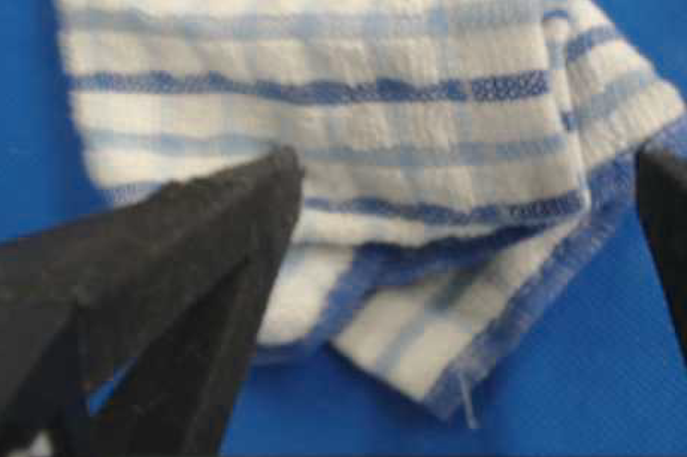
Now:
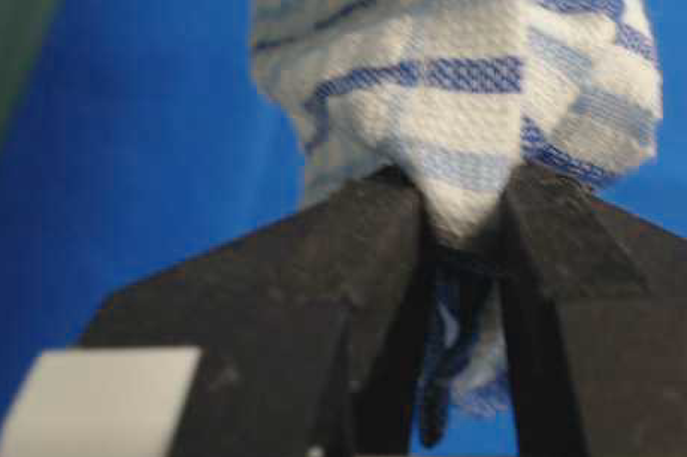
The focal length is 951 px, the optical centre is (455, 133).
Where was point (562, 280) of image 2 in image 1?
on the gripper
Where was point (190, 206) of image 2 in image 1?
out of view
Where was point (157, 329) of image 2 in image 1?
on the gripper
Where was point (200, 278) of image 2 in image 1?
on the gripper
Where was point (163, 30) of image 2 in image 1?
out of view
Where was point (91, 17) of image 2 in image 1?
out of view
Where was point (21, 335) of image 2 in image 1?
out of view
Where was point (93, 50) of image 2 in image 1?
out of view
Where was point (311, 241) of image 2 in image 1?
on the gripper
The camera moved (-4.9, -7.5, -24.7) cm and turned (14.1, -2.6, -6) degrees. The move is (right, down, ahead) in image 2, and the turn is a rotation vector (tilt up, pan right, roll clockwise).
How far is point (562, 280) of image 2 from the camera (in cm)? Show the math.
Match in image 1: it moves with the camera, so can't triangulate
Depth ≈ 9.5 cm
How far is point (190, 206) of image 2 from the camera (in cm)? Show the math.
Match in image 1: out of view, so can't triangulate
Depth ≈ 50.6 cm
